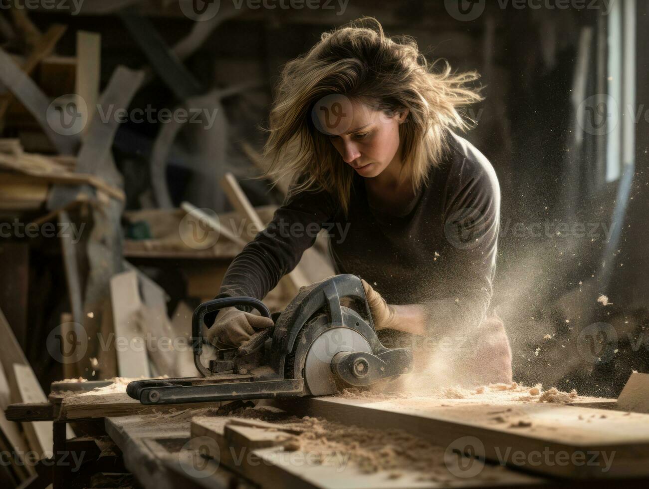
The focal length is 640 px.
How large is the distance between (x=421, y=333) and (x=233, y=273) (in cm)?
76

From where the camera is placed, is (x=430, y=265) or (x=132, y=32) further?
(x=132, y=32)

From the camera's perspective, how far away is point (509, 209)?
12.4 feet

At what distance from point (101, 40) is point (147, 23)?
19.2 inches

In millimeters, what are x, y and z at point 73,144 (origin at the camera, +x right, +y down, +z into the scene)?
(-1872, -746, 4781)

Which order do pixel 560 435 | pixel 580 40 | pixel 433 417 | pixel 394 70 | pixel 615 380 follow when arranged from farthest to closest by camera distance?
pixel 580 40 > pixel 615 380 > pixel 394 70 > pixel 433 417 > pixel 560 435

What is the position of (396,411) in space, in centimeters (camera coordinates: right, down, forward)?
(16, 36, 139)

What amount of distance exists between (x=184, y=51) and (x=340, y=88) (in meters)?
3.87

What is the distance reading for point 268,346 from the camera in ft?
5.77

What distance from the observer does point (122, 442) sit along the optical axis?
5.03 ft

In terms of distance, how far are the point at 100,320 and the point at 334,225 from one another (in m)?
2.31

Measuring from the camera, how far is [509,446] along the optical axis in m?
1.11

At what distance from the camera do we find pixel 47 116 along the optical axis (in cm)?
467

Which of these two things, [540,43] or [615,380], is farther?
[540,43]

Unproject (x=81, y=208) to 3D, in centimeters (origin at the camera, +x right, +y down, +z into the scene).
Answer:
(-172, -26, 454)

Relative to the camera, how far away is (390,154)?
2.38 meters

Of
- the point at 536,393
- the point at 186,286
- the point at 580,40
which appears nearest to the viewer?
the point at 536,393

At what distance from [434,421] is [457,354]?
1.07 meters

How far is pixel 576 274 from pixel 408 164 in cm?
160

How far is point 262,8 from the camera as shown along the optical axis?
18.6 ft

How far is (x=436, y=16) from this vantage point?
5742mm

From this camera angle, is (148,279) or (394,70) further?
(148,279)

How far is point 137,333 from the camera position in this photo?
4.16 metres
